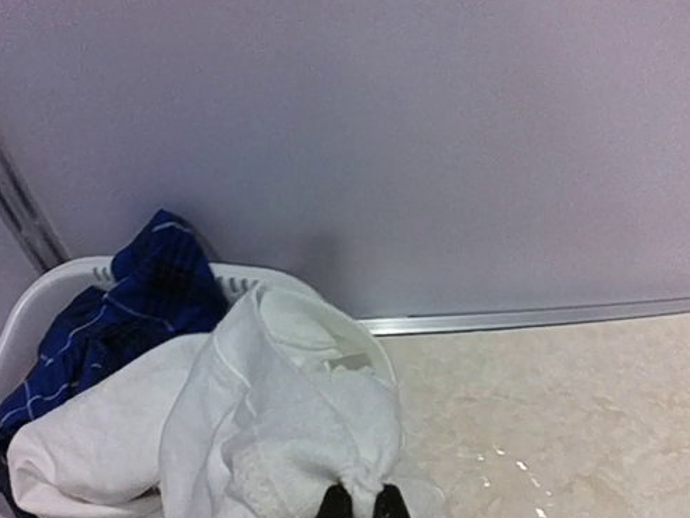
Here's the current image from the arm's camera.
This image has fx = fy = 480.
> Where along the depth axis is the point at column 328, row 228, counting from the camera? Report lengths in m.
0.468 meters
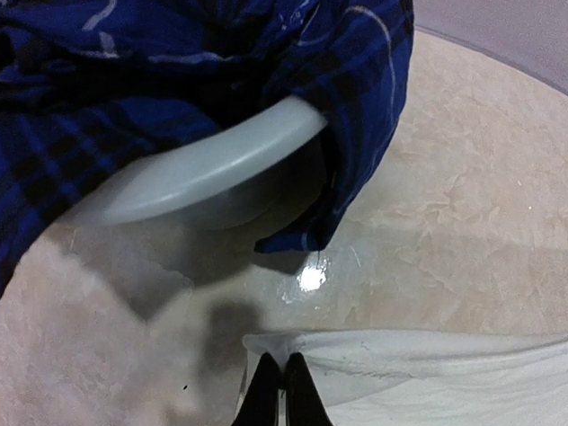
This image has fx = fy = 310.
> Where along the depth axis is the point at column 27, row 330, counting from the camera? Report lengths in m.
0.188 meters
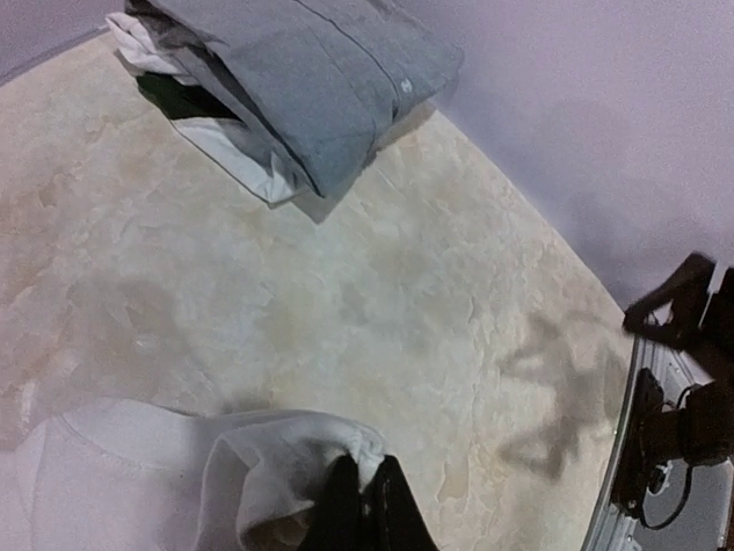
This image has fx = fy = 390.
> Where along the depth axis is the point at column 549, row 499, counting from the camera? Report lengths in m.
0.301 meters
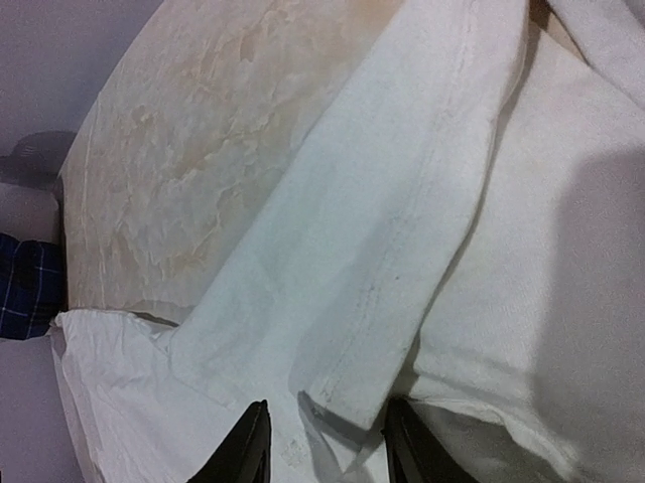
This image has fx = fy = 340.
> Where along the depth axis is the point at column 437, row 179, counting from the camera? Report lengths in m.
0.089 meters
